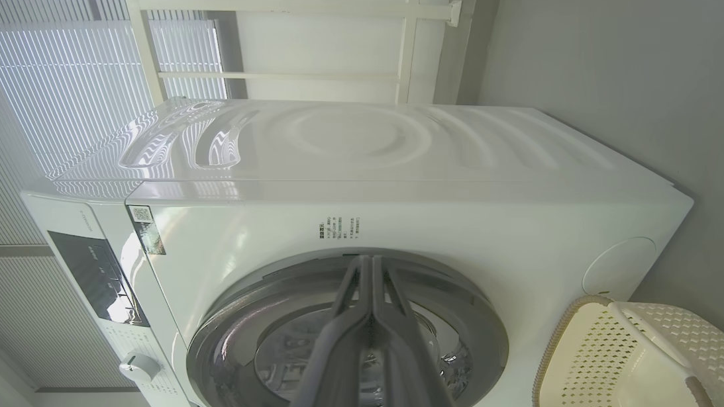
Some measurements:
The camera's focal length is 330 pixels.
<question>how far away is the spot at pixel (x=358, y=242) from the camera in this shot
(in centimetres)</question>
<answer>39.1 centimetres</answer>
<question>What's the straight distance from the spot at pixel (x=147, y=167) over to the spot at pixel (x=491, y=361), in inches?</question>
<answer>21.9 inches</answer>
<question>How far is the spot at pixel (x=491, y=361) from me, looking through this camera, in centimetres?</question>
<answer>47.3 centimetres</answer>
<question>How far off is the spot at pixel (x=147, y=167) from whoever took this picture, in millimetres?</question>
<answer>417 millimetres</answer>
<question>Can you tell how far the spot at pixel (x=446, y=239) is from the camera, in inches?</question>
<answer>15.8 inches</answer>
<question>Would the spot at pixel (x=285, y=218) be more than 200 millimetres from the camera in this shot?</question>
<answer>yep</answer>
